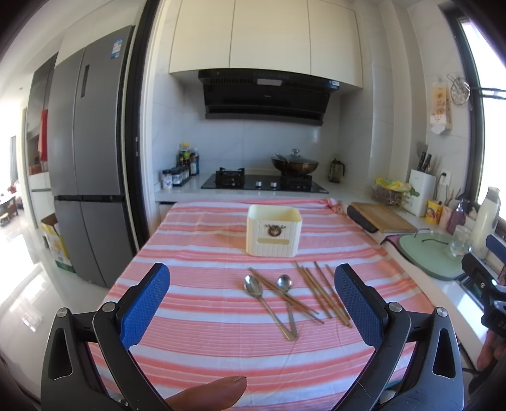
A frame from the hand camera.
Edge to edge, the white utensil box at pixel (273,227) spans 15.7 cm.
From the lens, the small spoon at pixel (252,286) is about 43.9 cm away.
